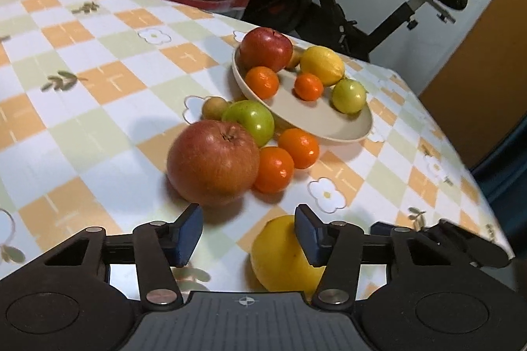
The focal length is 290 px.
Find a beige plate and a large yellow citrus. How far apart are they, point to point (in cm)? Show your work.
Beige plate: at (317, 118), depth ≈ 34.1 cm
Large yellow citrus: at (319, 60), depth ≈ 36.4 cm
Offset across the image ≈ 8.0 cm
Depth offset = 36.4 − 34.1 = 2.3 cm
Distance = √(offset across the image² + depth offset²) = √(8.0² + 2.3²) = 8.3 cm
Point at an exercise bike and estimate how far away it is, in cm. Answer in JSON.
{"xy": [280, 4], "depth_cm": 130.8}
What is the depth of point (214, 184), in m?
0.176
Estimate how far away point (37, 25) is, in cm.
26.9
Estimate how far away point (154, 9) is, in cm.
39.2
